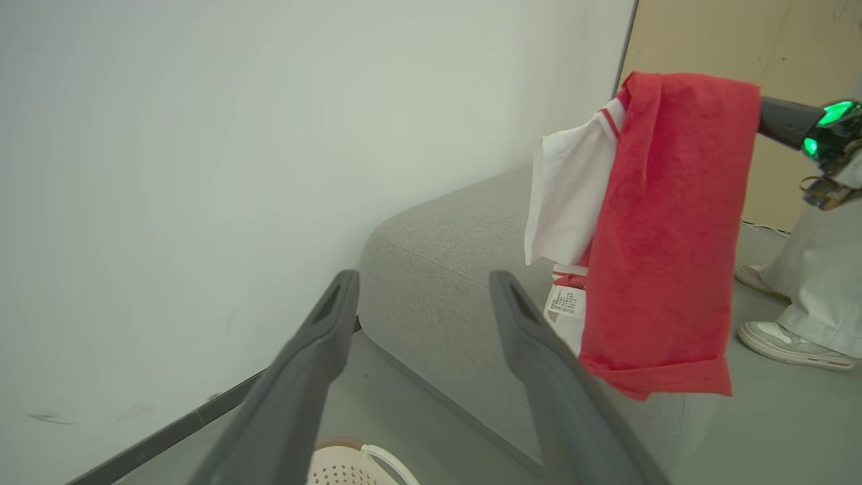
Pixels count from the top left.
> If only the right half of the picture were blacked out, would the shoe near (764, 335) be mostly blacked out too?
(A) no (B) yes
(B) yes
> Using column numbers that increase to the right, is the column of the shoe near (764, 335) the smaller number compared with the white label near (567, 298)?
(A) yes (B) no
(B) no
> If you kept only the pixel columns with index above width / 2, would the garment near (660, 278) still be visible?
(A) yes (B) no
(A) yes
